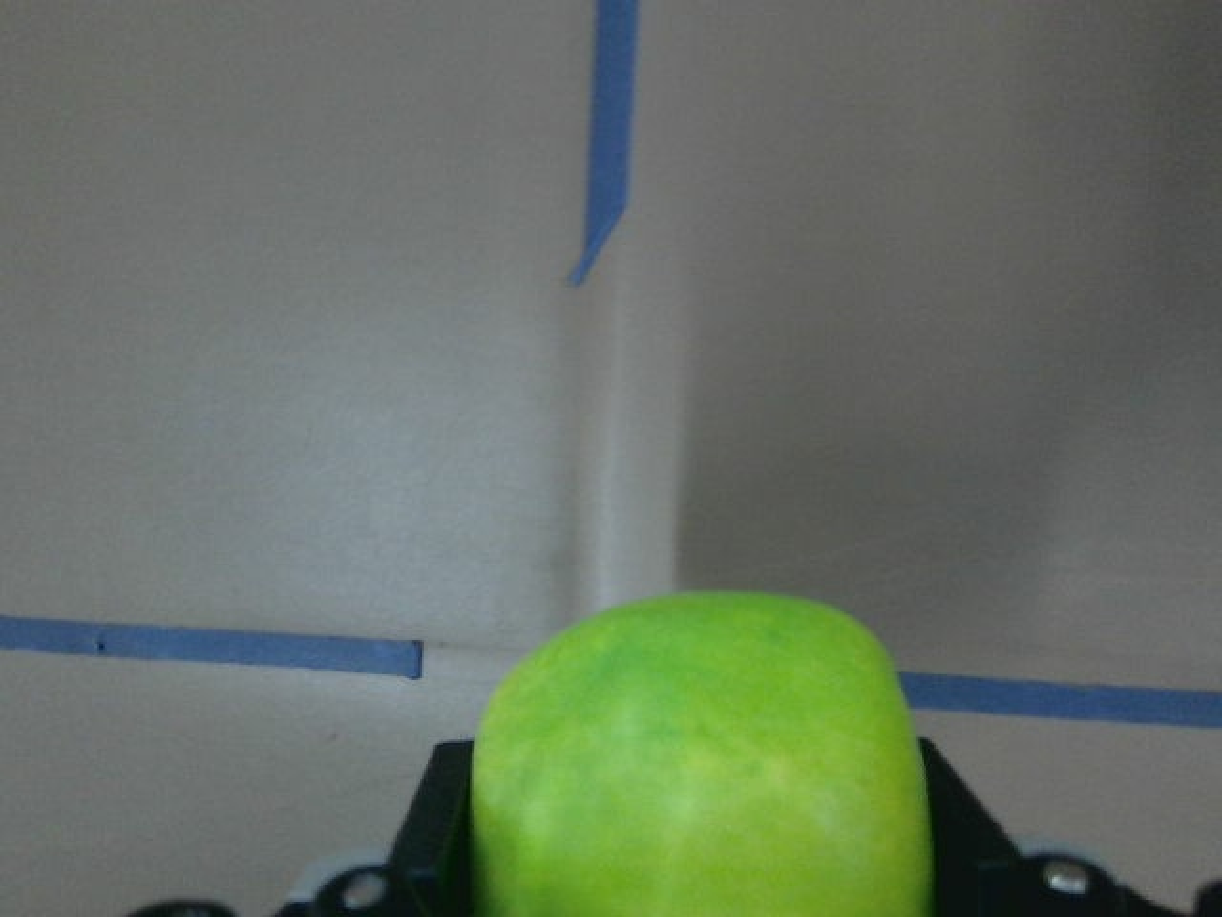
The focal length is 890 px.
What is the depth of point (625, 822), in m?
0.134
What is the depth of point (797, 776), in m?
0.136
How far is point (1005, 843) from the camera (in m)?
0.115
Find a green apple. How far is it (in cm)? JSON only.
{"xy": [697, 753], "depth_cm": 13.8}
